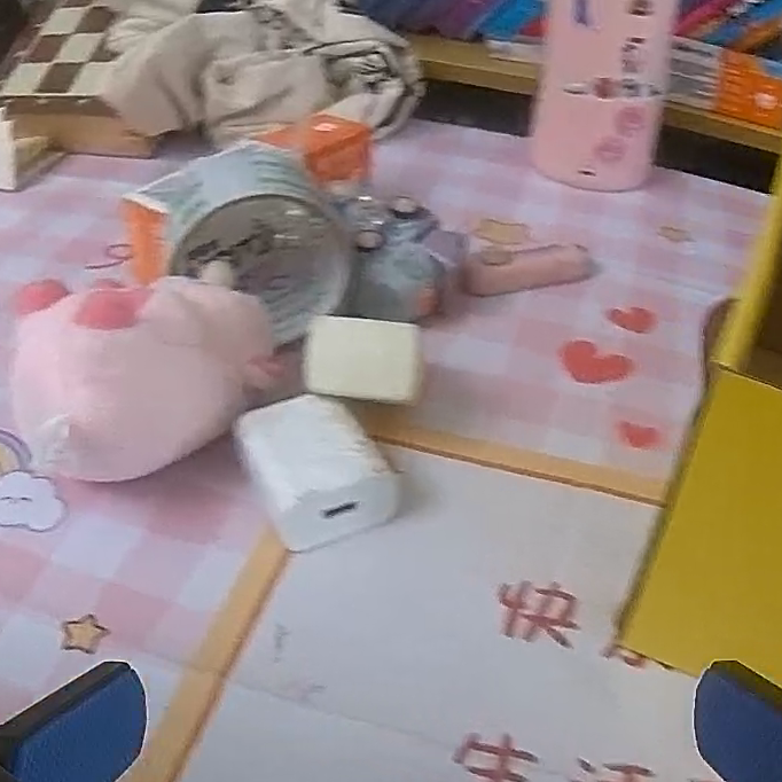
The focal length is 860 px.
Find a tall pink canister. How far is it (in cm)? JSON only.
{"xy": [609, 57], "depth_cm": 47.9}
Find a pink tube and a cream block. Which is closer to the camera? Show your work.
Pink tube: pixel (529, 268), depth ≈ 44.0 cm
Cream block: pixel (362, 357), depth ≈ 32.3 cm
Depths: 32.3 < 44.0
Closer: cream block
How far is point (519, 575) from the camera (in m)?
0.307
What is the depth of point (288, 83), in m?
0.539
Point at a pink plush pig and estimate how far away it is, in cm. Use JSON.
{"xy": [122, 378], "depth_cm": 28.0}
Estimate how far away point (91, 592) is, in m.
0.291
